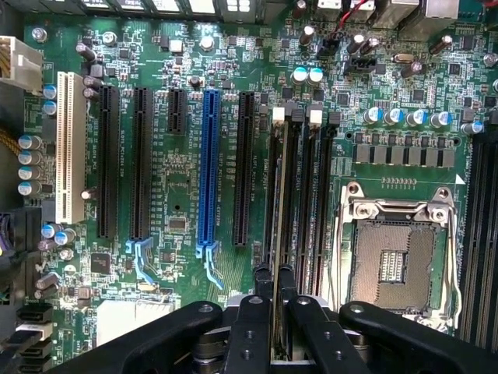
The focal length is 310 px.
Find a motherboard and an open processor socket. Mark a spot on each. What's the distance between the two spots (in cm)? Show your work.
Motherboard: at (180, 188), depth ≈ 18.8 cm
Open processor socket: at (401, 269), depth ≈ 18.9 cm
Difference in the image plane ≈ 14.6 cm
Depth difference = 18.9 - 18.8 = 0.1 cm
Total distance = √(difference in the image plane² + depth difference²) = √(14.6² + 0.1²) = 14.6 cm
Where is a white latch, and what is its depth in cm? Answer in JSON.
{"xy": [278, 116], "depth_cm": 16.7}
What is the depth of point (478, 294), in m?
0.190
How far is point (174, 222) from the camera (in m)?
0.189
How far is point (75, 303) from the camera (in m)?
0.193
